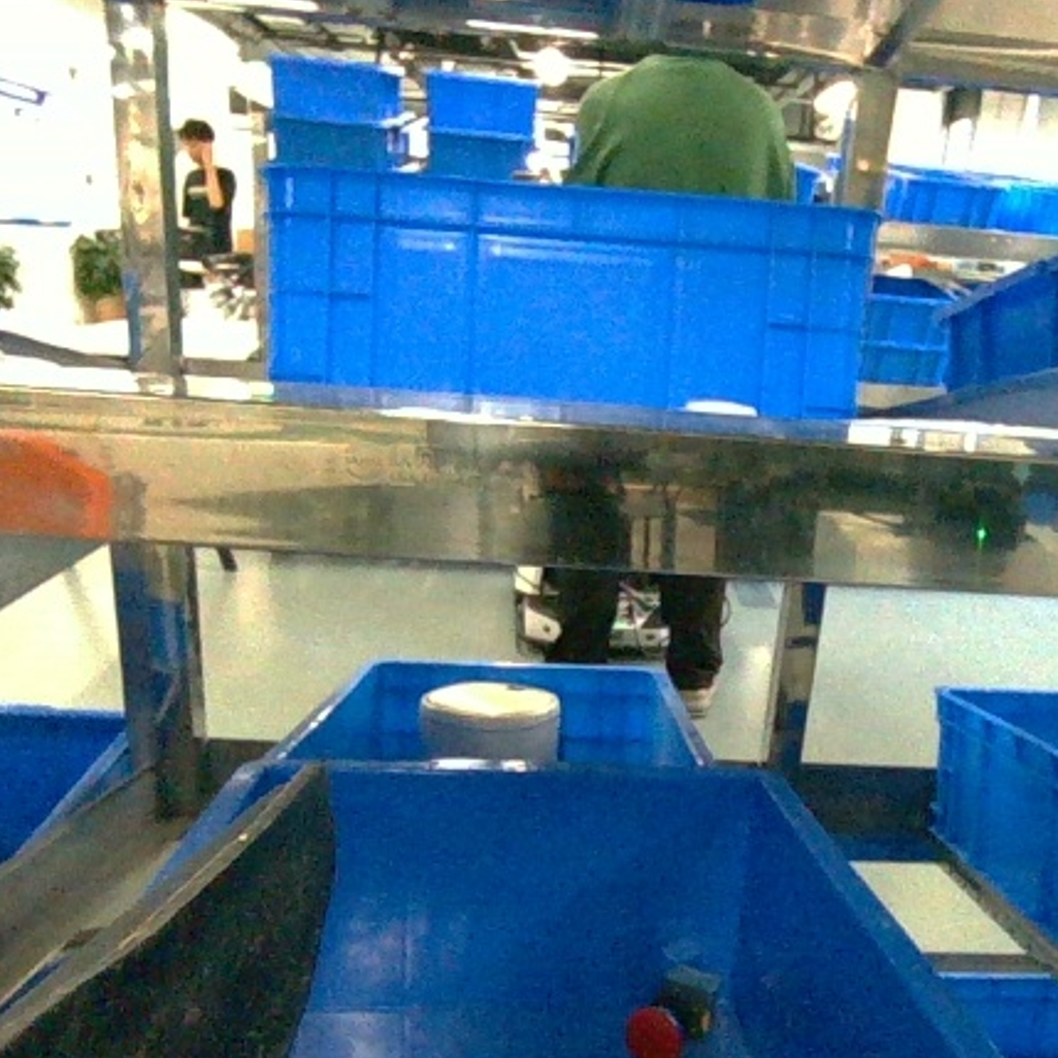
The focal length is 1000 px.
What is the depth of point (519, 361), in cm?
69.0
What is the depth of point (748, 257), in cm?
69.0
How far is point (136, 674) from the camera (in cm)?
102.1
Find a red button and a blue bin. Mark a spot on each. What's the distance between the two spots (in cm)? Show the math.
Red button: pixel (657, 1041), depth ≈ 61.7 cm
Blue bin: pixel (442, 284), depth ≈ 67.3 cm
Offset in the image plane ≈ 50.9 cm
Depth offset = 67.3 - 61.7 = 5.6 cm
Total distance = √(offset in the image plane² + depth offset²) = √(50.9² + 5.6²) = 51.2 cm
